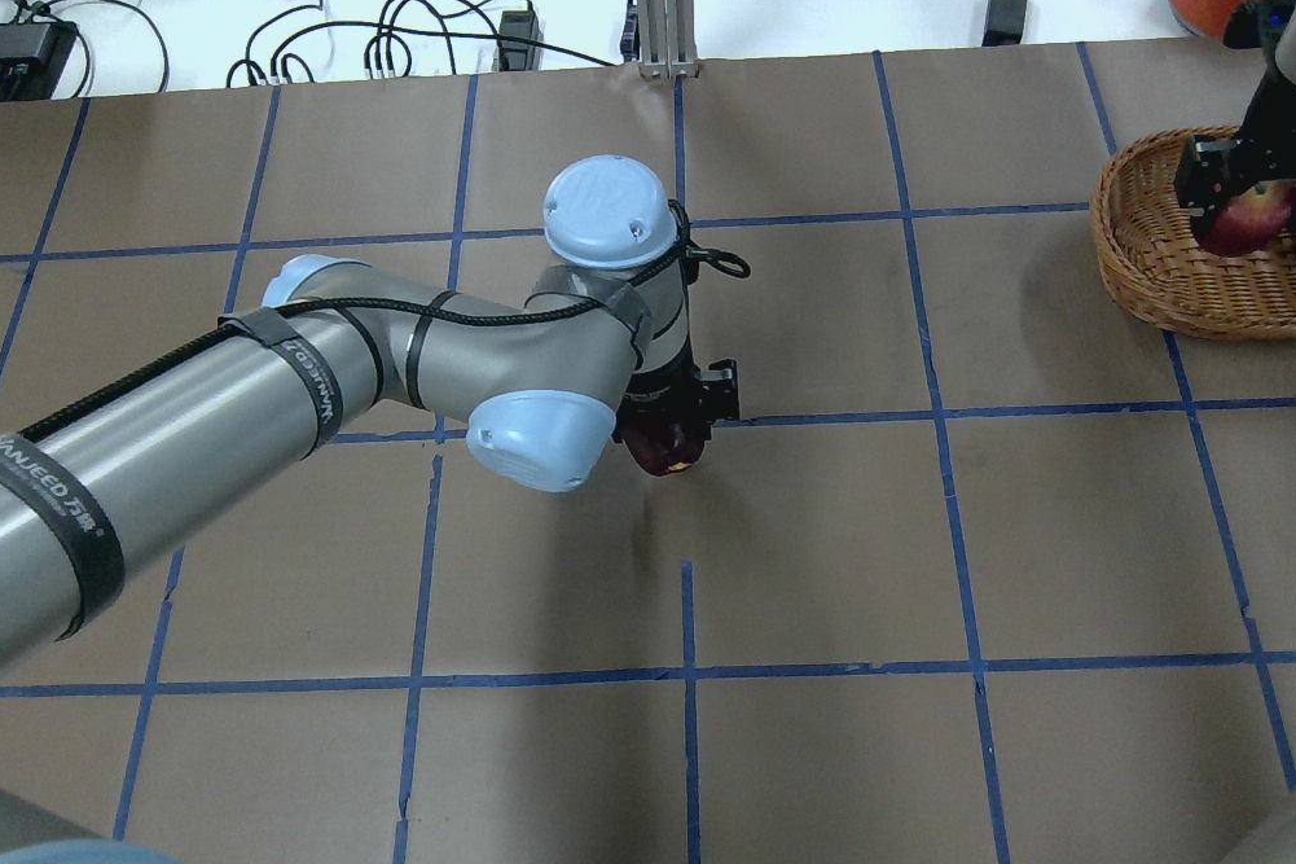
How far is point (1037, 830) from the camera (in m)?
0.720
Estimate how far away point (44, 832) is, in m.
0.224
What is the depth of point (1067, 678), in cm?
76.8
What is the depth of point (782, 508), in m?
0.841
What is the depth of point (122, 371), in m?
0.944
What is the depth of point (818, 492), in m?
0.845
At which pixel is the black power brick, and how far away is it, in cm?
(18, 60), 122.7 cm
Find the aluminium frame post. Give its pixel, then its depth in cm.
(668, 49), 103.0 cm
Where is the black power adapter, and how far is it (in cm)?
(1005, 22), 115.1 cm
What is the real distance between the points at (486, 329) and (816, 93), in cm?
68.6
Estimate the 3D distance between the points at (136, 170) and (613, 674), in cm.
81.6
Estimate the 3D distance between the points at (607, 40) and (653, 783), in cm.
93.9
